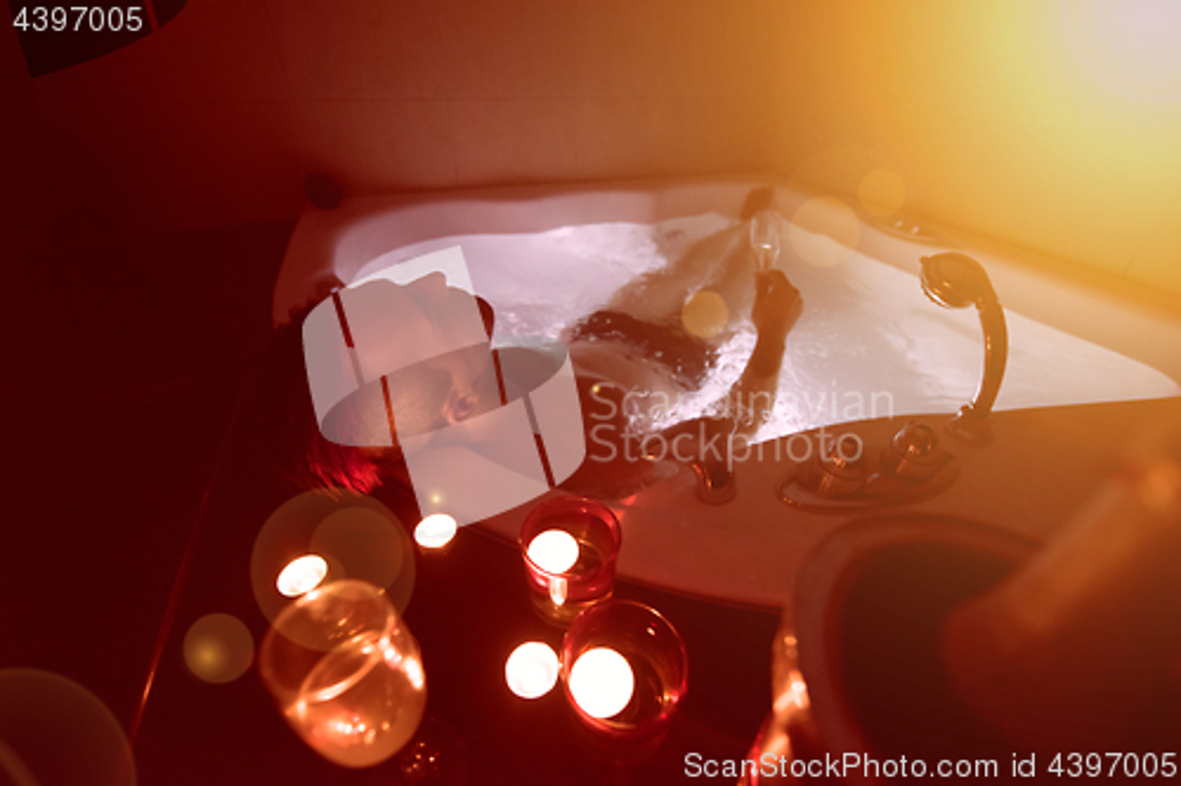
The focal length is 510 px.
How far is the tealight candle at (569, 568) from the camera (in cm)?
48.2
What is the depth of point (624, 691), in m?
0.390
